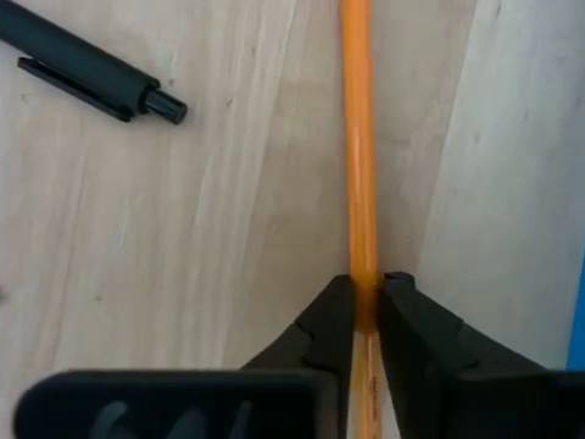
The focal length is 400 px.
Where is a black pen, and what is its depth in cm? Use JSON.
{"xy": [68, 62], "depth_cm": 9.6}
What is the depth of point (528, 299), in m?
0.111
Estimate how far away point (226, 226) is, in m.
0.107
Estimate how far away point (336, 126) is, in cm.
10.6
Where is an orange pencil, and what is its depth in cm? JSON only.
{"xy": [361, 231], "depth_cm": 10.3}
